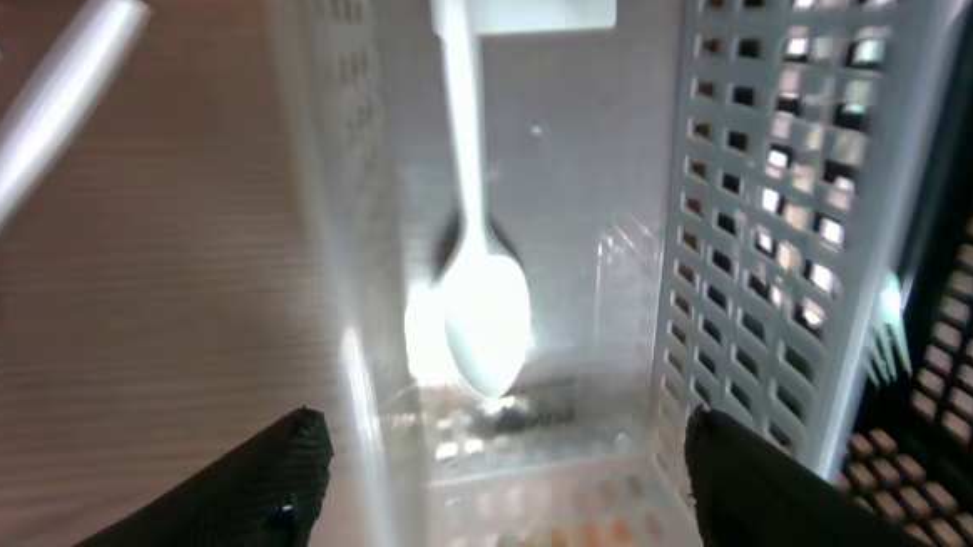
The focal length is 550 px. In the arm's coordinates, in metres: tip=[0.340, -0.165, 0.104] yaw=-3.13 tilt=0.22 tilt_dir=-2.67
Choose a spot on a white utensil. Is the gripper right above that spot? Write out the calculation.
White utensil: pixel (57, 97)
Where the gripper would land: (438, 231)
Offset right in the image ≈ -0.113 m
Offset up in the image ≈ 0.048 m
Image right, in the arm's axes = (cos(yaw), sin(yaw)) = (cos(-3.13), sin(-3.13)) = (-1.000, -0.012)
Image up, in the arm's axes = (-sin(yaw), cos(yaw)) = (0.012, -1.000)
Move = offset right × image right + offset up × image up = -0.113 × (-1.000, -0.012) + 0.048 × (0.012, -1.000) = (0.114, -0.047) m
New position = tip + move = (0.340, -0.165) + (0.114, -0.047) = (0.454, -0.212) m
Length of the move = √(0.114² + (-0.047)²) = 0.123 m
Lined up (within 0.02 m)? 0.123 ≥ 0.02, so no
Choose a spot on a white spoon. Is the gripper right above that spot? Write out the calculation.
White spoon: pixel (482, 285)
Where the gripper would land: (438, 231)
Offset right in the image ≈ 0.016 m
Offset up in the image ≈ -0.022 m
Image right, in the arm's axes = (cos(yaw), sin(yaw)) = (cos(-3.13), sin(-3.13)) = (-1.000, -0.012)
Image up, in the arm's axes = (-sin(yaw), cos(yaw)) = (0.012, -1.000)
Move = offset right × image right + offset up × image up = 0.016 × (-1.000, -0.012) + (-0.022) × (0.012, -1.000) = (-0.016, 0.022) m
New position = tip + move = (0.340, -0.165) + (-0.016, 0.022) = (0.324, -0.143) m
Length of the move = √((-0.016)² + 0.022²) = 0.027 m
Lined up (within 0.02 m)? 0.027 ≥ 0.02, so no
